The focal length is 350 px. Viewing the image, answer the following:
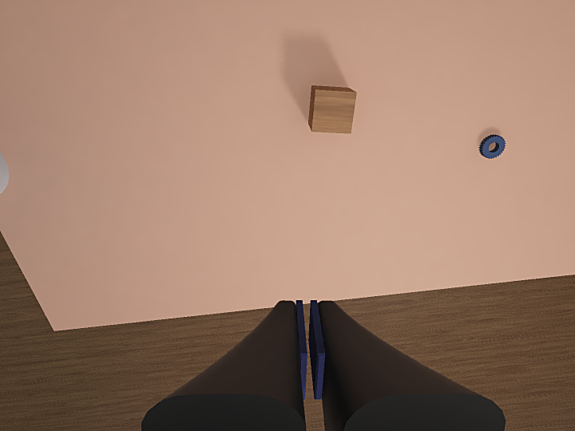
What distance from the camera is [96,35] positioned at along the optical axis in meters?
0.364

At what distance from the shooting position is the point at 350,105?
0.363 metres

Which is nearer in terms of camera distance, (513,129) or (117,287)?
(513,129)

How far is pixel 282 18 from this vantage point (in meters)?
0.363

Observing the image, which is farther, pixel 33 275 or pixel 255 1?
pixel 33 275

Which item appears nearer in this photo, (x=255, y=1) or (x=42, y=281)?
(x=255, y=1)

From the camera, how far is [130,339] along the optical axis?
5.665 ft

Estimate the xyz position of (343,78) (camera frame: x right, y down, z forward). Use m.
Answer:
(0.062, -0.153, 0.391)

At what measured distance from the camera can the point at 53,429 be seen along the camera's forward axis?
200.2cm

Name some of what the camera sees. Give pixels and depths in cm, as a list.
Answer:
- gear (495, 150): 42.9 cm
- block (331, 109): 36.4 cm

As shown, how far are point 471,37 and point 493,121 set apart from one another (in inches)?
4.00

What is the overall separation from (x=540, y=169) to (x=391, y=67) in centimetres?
24.1

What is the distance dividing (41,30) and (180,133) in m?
0.167

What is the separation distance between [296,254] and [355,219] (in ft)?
0.312

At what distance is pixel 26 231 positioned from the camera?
45.9cm

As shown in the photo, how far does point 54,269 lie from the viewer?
0.487m

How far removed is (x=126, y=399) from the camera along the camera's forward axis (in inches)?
75.43

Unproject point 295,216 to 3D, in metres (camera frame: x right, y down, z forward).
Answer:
(0.011, 0.002, 0.465)
